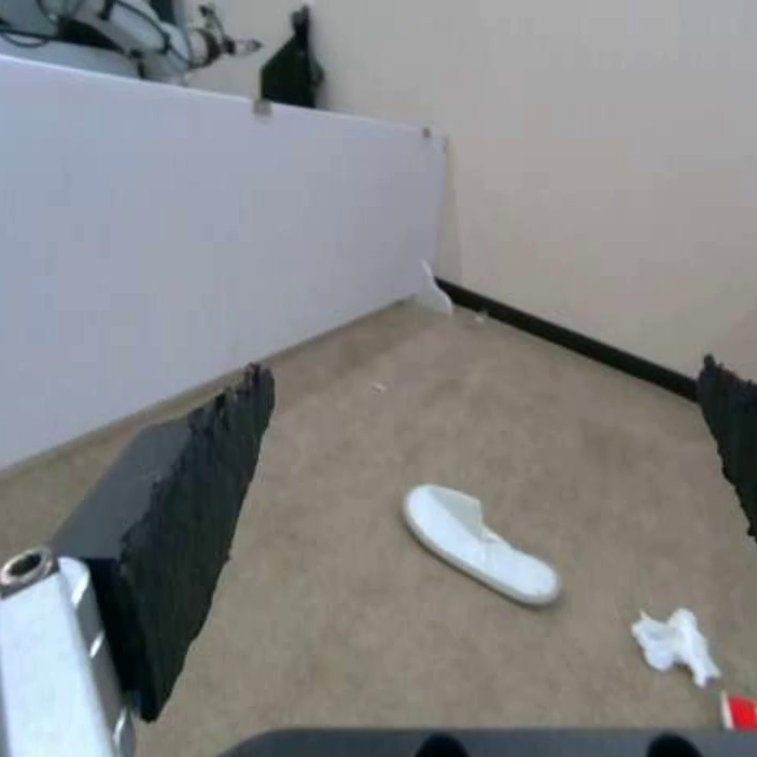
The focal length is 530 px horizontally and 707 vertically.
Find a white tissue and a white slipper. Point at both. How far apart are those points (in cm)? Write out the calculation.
White tissue: at (673, 642), depth: about 72.9 cm
White slipper: at (444, 518), depth: about 81.9 cm
Gap across the image: about 34.1 cm
Depth gap = 81.9 - 72.9 = 9.0 cm
Distance = sqrt(gap across the image^2 + depth gap^2) = sqrt(34.1^2 + 9.0^2) = 35.3 cm
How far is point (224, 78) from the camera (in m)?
2.051
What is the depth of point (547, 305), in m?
1.694
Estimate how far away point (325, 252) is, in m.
1.249
